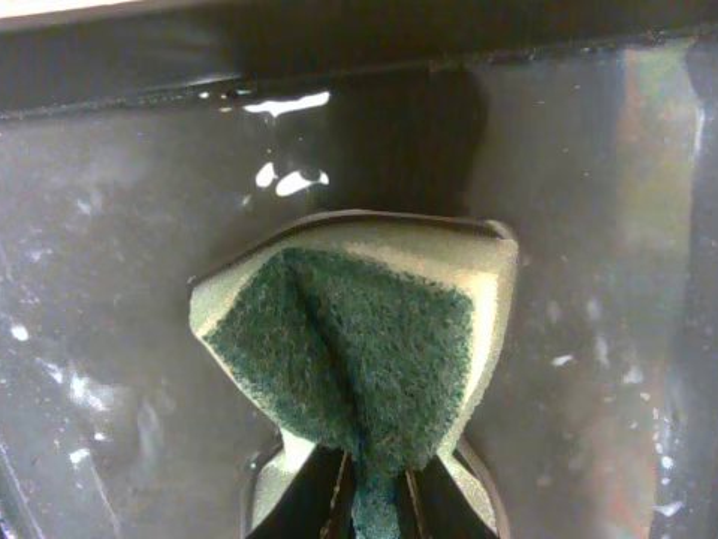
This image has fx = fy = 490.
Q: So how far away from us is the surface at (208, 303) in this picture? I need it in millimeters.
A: 90 mm.
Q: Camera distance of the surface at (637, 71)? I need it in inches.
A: 3.2 in.
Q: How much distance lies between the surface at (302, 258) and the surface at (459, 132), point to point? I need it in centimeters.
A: 3.6 cm.
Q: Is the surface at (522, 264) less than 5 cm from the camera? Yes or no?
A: No.
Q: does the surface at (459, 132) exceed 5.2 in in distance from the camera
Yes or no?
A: No.
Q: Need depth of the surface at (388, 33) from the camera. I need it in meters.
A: 0.081 m.
